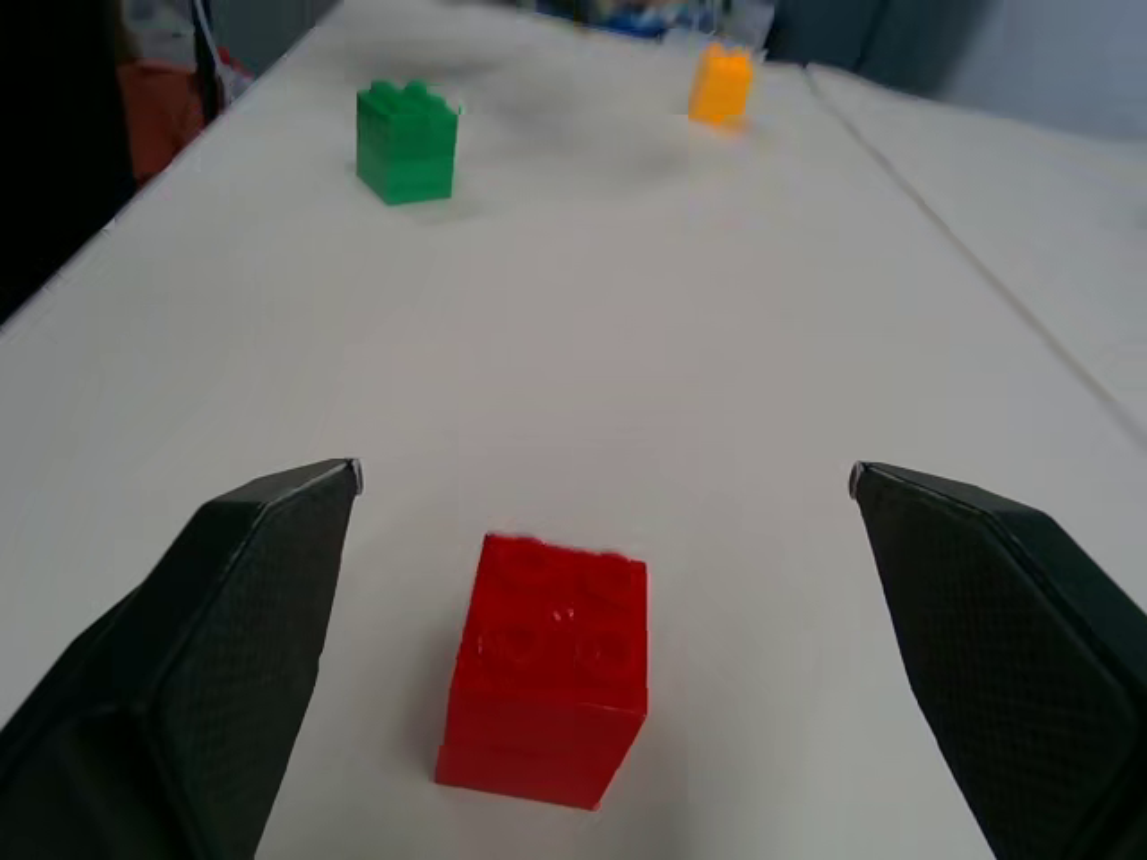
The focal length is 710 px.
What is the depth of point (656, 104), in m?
0.484
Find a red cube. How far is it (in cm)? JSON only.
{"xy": [547, 712], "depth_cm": 11.2}
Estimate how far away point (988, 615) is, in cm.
7.1
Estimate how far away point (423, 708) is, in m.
0.142
